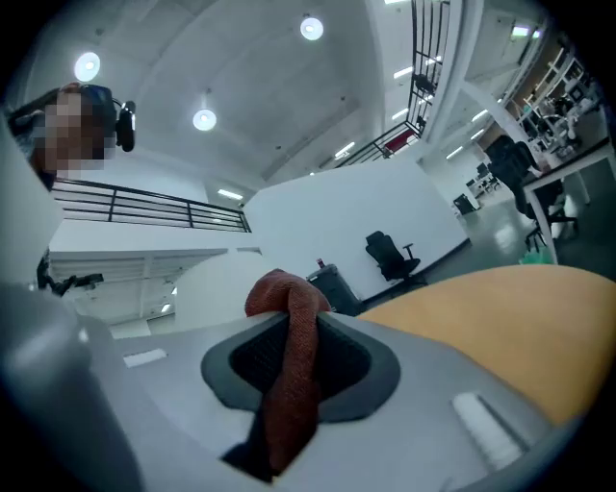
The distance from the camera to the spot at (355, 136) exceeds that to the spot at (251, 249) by two hundred sixty centimetres.
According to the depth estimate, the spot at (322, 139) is five hundred forty-eight centimetres from the camera.
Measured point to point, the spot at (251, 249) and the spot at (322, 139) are five hundred forty-five centimetres apart.
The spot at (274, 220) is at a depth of three hundred thirty-two centimetres.
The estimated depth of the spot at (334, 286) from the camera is two hundred seven centimetres.
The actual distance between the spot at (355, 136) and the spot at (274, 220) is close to six hundred fourteen centimetres.
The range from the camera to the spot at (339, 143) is six hundred three centimetres.
